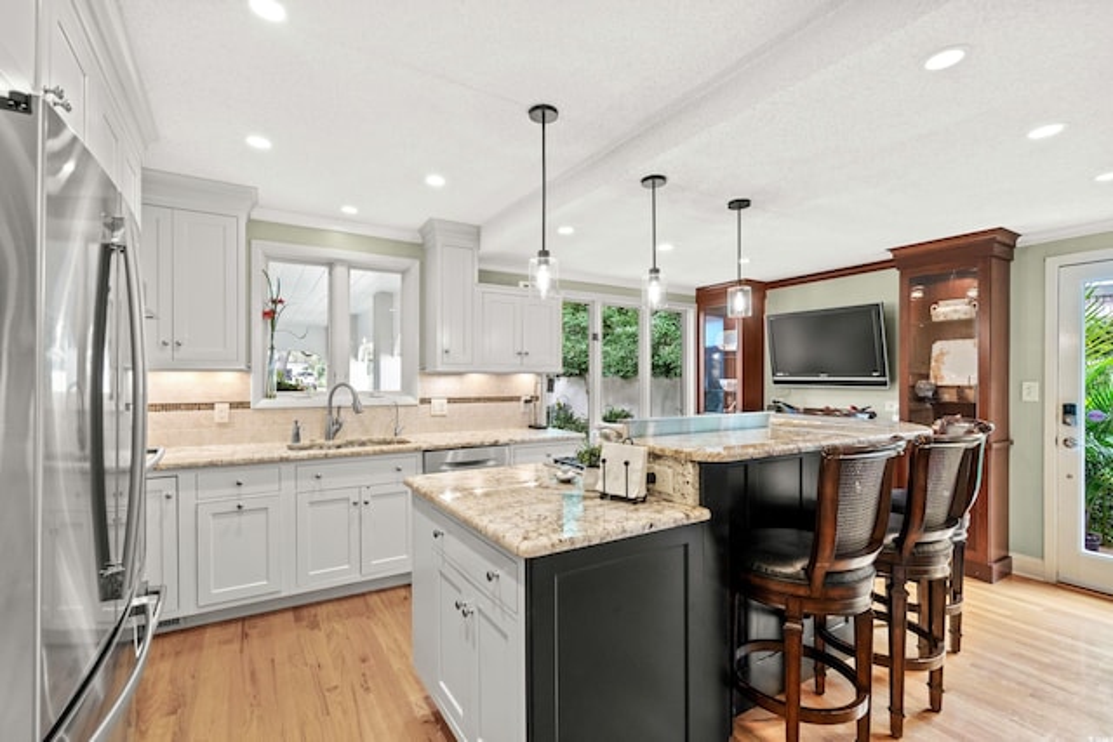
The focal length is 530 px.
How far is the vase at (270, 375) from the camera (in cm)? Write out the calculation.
Edges: (270, 352), (270, 398)
Actual size ≈ 34.0 cm
Size in the image = 398 − 352 = 46 px
Distance = focal length × actual size ÷ size in the image = 530 × 34.0 ÷ 46 = 391.7 cm
